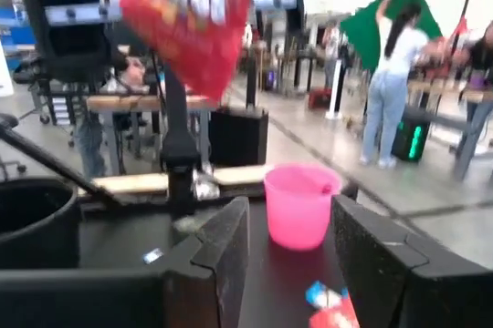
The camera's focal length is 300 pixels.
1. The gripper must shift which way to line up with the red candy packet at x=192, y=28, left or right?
left
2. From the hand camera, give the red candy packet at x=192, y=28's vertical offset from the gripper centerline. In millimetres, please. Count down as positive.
-64
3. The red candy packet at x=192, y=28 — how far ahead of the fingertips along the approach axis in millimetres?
37
